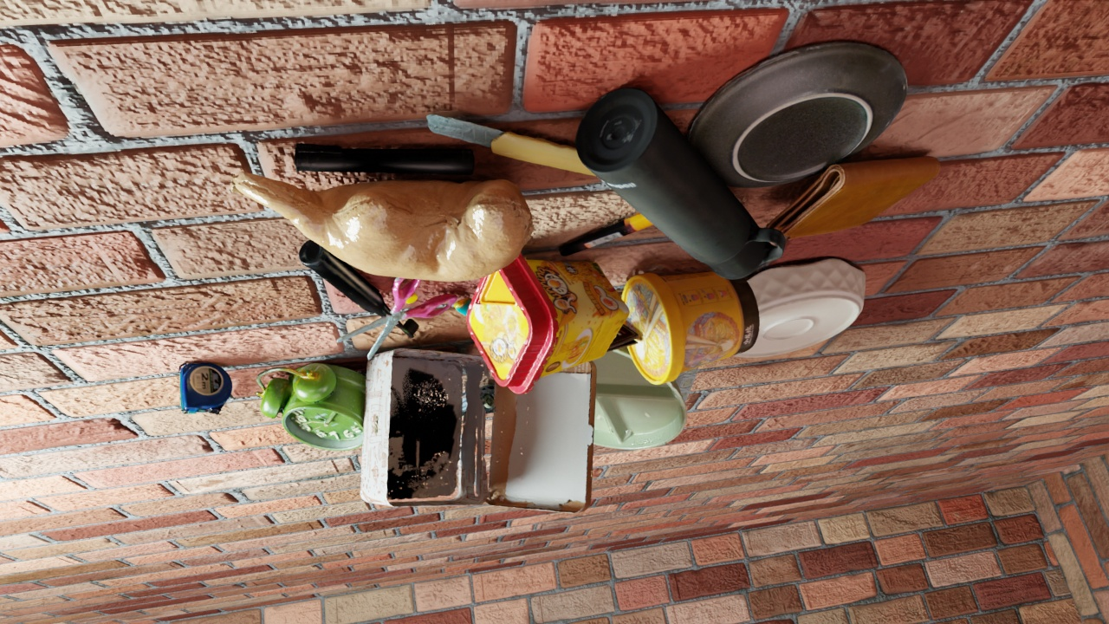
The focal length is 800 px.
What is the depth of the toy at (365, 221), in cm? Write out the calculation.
Edge pixels: (234, 189), (523, 196)
Actual size across the line of sight ≈ 22.5 cm
Size in the image = √((523 - 234)² + (196 - 189)²) = 289 px
Distance = focal length × actual size / size in the image = 800 × 22.5 / 289 = 62.3 cm
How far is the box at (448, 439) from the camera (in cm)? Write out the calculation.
Edge pixels: (363, 429), (592, 429)
Actual size across the line of sight ≈ 26.5 cm
Size in the image = 592 - 363 = 229 px
Distance = focal length × actual size / size in the image = 800 × 26.5 / 229 = 92.6 cm
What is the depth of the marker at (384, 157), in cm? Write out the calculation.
Edge pixels: (293, 157), (474, 162)
Actual size across the line of sight ≈ 13.6 cm
Size in the image = √((474 - 293)² + (162 - 157)²) = 181 px
Distance = focal length × actual size / size in the image = 800 × 13.6 / 181 = 60.1 cm
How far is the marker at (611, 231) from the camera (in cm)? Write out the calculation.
Edge pixels: (558, 251), (647, 219)
Actual size across the line of sight ≈ 8.9 cm
Size in the image = √((647 - 558)² + (251 - 219)²) = 95 px
Distance = focal length × actual size / size in the image = 800 × 8.9 / 95 = 74.9 cm
